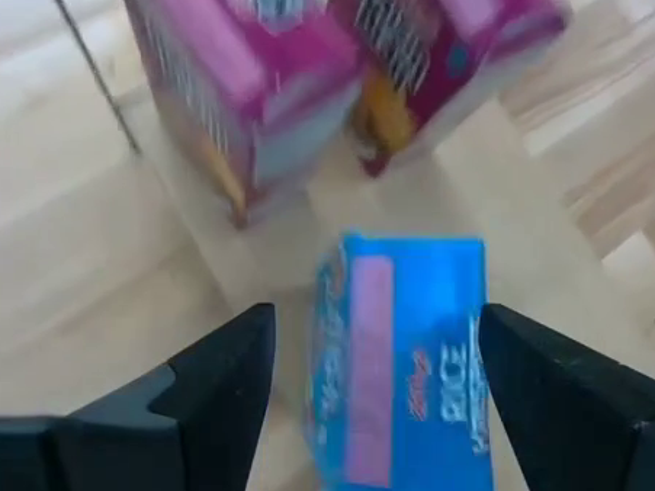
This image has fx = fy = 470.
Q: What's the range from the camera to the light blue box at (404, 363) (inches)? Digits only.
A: 4.5
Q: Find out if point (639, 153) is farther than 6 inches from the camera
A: Yes.
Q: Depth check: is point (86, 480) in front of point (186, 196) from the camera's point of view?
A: Yes.
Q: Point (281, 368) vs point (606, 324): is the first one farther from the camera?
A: No.
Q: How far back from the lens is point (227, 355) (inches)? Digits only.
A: 3.0
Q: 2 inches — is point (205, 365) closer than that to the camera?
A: No.
